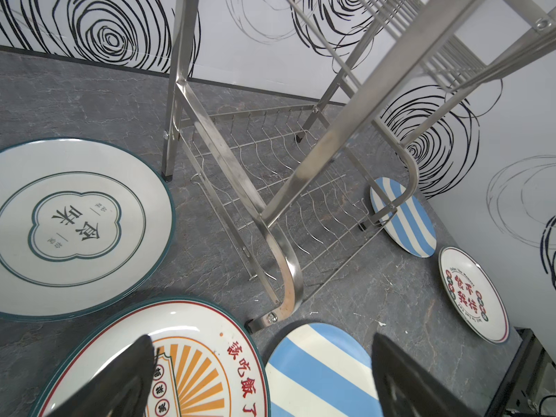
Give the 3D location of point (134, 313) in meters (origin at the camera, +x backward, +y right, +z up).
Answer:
(-0.223, -0.144, -0.098)

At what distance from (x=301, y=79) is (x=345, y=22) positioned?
0.15 metres

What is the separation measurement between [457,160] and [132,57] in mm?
831

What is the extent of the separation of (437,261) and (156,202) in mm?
610

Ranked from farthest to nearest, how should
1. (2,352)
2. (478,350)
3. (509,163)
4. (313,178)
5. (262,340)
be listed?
(509,163) > (478,350) > (262,340) > (2,352) > (313,178)

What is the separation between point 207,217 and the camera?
335 mm

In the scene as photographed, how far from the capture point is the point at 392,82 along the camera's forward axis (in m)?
0.10

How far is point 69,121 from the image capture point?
0.30 meters

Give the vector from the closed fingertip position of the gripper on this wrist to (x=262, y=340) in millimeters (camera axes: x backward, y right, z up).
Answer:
(-198, -14, -103)

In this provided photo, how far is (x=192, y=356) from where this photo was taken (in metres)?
0.24

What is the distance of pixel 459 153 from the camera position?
68.0cm

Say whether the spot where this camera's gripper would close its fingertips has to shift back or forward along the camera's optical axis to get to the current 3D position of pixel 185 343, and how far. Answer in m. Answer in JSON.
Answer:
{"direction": "forward", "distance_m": 0.150}

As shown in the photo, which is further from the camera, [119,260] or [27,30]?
[27,30]

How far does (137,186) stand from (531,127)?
2.698ft

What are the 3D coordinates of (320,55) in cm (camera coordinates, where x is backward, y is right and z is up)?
(-60.9, 10.7, 36.5)

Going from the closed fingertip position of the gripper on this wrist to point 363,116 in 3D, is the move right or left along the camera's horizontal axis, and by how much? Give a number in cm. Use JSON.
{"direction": "right", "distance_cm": 4.5}

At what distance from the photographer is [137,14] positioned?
384mm

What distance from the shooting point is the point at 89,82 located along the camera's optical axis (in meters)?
0.35

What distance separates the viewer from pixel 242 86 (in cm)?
57.1

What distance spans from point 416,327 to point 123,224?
0.50m

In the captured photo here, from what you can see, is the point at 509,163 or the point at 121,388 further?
the point at 509,163

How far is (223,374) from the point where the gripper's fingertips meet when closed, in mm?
201

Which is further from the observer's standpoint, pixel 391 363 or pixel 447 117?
pixel 447 117

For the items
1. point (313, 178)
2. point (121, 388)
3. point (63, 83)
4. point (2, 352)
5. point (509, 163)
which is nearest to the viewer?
point (121, 388)

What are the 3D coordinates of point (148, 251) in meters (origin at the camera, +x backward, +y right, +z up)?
(-0.260, -0.150, -0.047)

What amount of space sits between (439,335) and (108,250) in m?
0.56

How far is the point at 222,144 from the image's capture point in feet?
0.67
